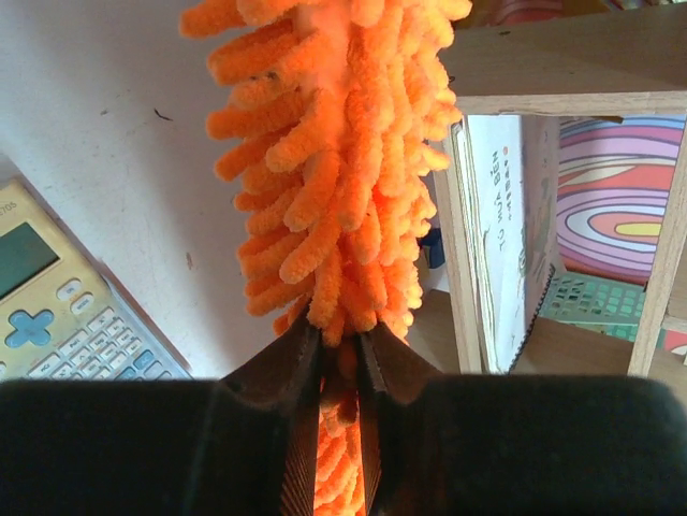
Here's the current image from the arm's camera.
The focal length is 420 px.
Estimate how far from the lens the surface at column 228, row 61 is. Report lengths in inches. 4.2 in
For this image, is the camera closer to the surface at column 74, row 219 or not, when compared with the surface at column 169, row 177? yes
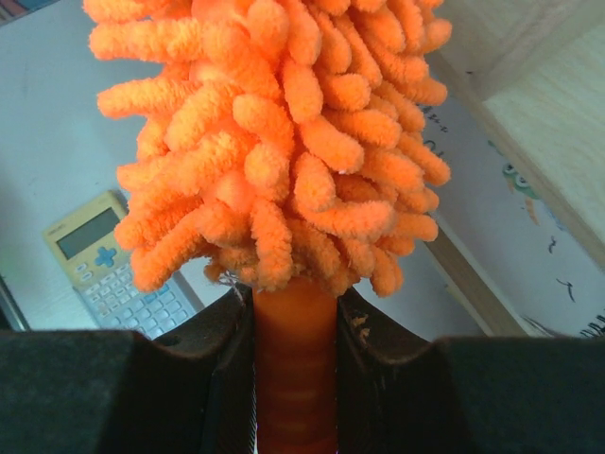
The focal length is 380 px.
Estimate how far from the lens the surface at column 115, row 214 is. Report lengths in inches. 14.6 in
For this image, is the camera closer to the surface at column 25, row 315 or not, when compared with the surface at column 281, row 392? no
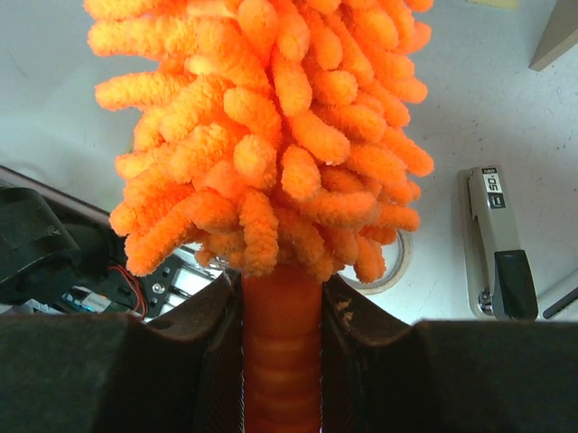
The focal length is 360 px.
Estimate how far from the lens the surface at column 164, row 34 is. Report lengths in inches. 3.0 in
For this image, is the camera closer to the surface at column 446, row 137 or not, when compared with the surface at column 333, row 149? no
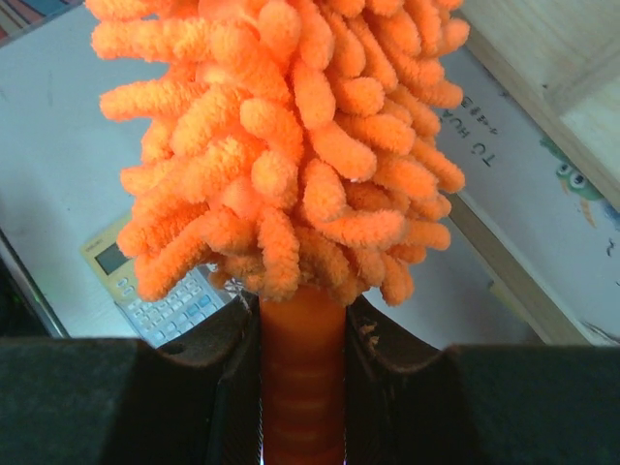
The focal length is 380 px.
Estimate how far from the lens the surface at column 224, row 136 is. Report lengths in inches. 3.1 in
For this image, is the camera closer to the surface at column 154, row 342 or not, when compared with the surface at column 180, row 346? no
